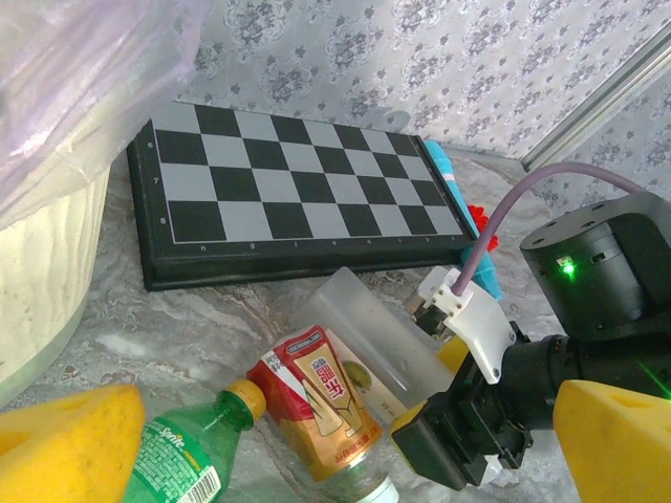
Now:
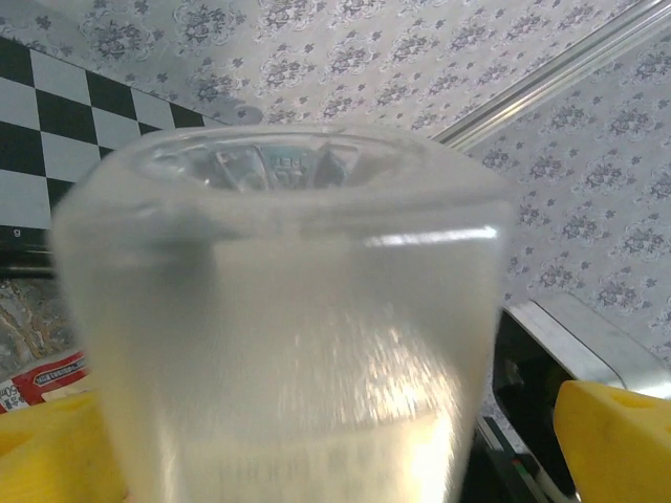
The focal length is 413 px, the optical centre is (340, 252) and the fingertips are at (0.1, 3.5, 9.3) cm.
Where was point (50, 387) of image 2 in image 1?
[298, 355]
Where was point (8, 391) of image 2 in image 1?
[272, 358]
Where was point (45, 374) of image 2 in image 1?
[293, 346]
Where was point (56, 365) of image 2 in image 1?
[298, 339]
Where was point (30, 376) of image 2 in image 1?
[284, 347]
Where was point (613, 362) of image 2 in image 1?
out of view
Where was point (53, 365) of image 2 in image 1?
[297, 339]
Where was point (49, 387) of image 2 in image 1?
[298, 355]
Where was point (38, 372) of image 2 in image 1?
[288, 344]
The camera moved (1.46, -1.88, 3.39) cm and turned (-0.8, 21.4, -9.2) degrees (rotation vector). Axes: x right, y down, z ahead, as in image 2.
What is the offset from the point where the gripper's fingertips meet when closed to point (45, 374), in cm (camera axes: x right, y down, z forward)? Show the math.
In image 1: (293, 346)
Lens distortion: too large to triangulate
Depth ~ 21.7 cm
Right of the camera ~ -15.7 cm
Down from the camera ~ 6.5 cm
Offset = (right, down, depth) - fingertips = (-15.7, 6.5, 21.7) - (0.1, 3.5, 9.3) = (-15.8, 3.0, 12.4) cm
Between the fingers? no
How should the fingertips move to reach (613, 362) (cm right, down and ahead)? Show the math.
In image 1: out of view, so can't triangulate
Depth ~ 9.6 cm
Right of the camera = (x - centre x) * depth / focal length = (613 - 340) * 9.6 / 413 = 6.3 cm
Down from the camera = (y - centre y) * depth / focal length = (362 - 252) * 9.6 / 413 = 2.6 cm
Offset = (right, down, depth) - fingertips = (6.3, 2.6, 9.6) - (0.1, 3.5, 9.3) = (6.2, -0.9, 0.3) cm
Between the fingers? no
